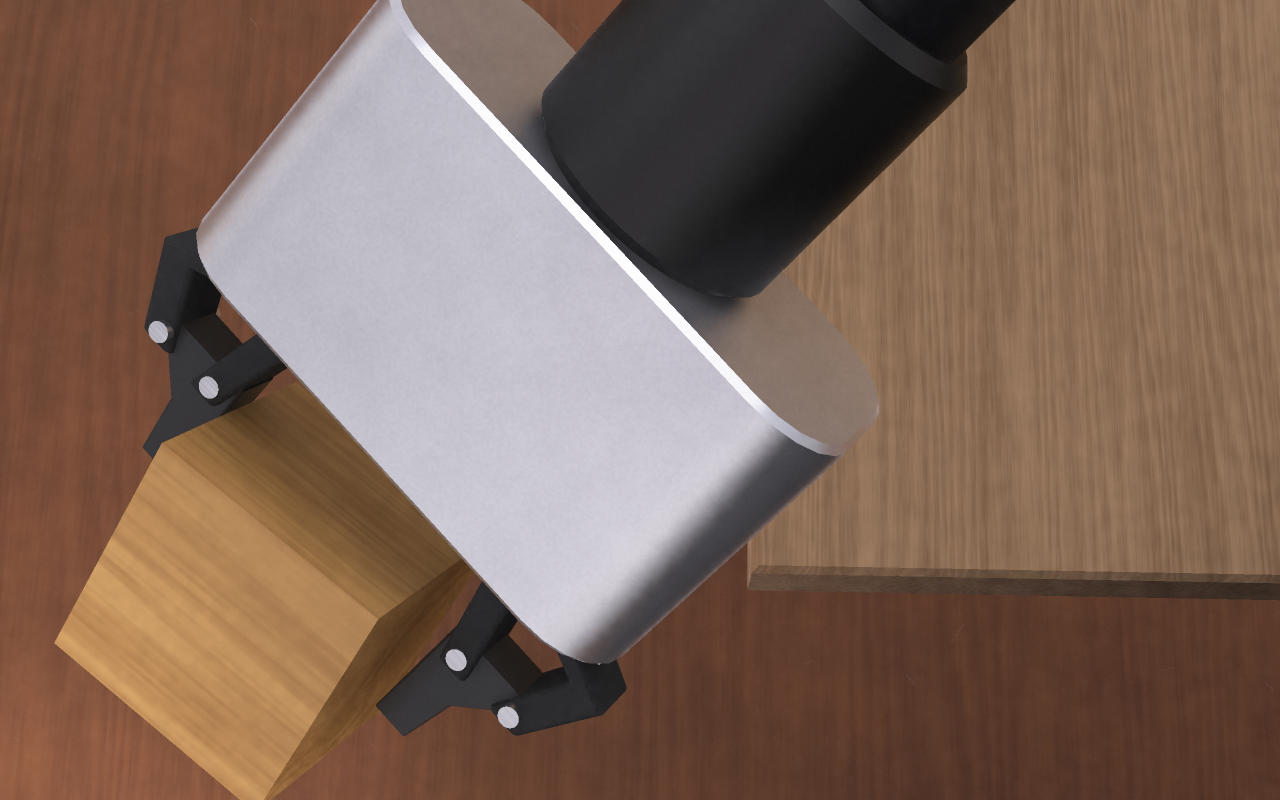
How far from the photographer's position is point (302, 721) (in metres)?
0.358

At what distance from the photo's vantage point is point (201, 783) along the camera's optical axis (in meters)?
1.259

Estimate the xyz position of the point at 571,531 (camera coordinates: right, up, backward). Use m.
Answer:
(-0.012, -0.023, -0.327)

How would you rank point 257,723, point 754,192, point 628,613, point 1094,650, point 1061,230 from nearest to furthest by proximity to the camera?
point 754,192, point 628,613, point 257,723, point 1061,230, point 1094,650

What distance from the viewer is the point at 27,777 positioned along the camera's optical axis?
126.1 cm

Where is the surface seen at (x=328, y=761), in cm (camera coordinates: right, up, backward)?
(-21.0, -24.4, -126.2)

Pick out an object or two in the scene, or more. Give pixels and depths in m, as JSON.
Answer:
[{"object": "block", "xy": [262, 592], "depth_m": 0.354}]

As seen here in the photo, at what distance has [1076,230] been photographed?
1.777 ft

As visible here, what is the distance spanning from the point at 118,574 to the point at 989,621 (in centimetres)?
98.7

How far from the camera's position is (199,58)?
4.616 ft

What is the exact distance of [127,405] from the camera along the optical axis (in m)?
1.333

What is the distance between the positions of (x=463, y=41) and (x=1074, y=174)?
0.888 ft

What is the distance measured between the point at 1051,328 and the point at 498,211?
259mm

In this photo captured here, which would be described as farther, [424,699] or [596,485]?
[424,699]

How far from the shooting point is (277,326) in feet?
1.109

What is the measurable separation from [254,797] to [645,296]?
0.442ft

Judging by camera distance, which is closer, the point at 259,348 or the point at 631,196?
the point at 631,196

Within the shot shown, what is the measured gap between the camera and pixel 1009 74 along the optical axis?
1.823ft
